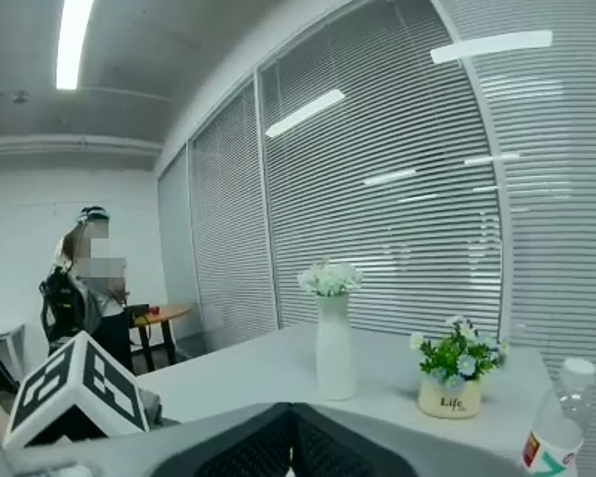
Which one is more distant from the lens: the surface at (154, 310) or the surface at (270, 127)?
the surface at (154, 310)
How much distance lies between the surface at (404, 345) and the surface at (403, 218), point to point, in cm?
approximately 48.2 centimetres
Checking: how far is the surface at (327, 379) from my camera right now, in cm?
approximately 42.9 centimetres
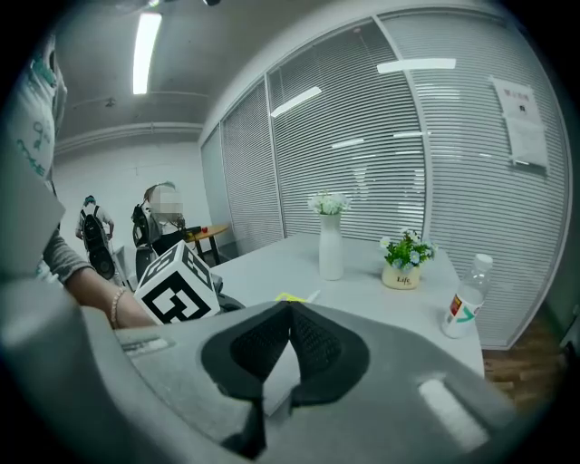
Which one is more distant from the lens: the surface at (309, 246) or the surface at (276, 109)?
the surface at (276, 109)
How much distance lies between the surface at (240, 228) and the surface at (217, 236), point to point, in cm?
approximately 111.8 centimetres
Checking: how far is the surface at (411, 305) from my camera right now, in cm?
approximately 28.4 centimetres
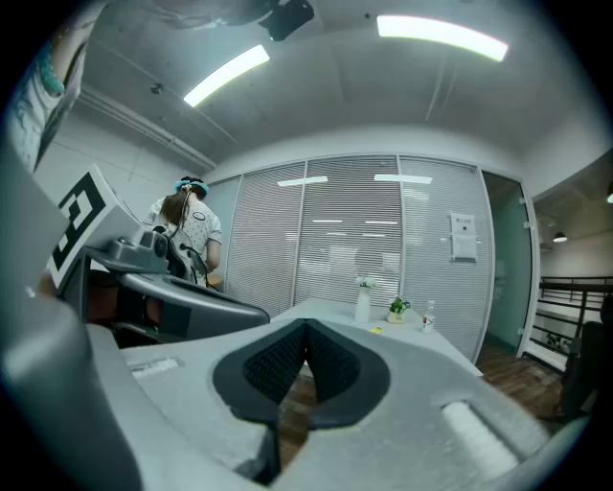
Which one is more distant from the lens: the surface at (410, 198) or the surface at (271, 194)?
the surface at (271, 194)
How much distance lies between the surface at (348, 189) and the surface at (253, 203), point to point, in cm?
approximately 134.5 centimetres
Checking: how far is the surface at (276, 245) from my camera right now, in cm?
approximately 178.4 centimetres
